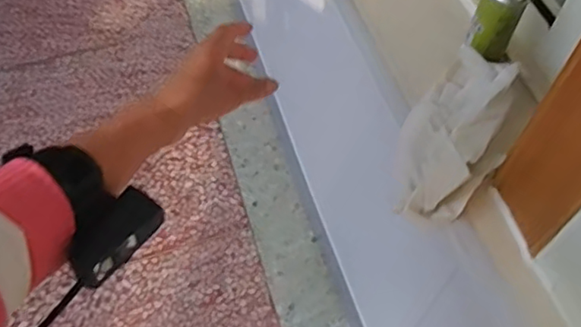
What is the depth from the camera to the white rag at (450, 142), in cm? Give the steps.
Edge pixels: (468, 45), (434, 218)
Actual size across the view ≈ 20.8 cm
Apparent size = √((468 - 434)² + (218 - 45)²) = 176 px
Focal length ≈ 590 px
Depth = focal length × actual size / apparent size = 590 × 20.8 / 176 = 69.7 cm
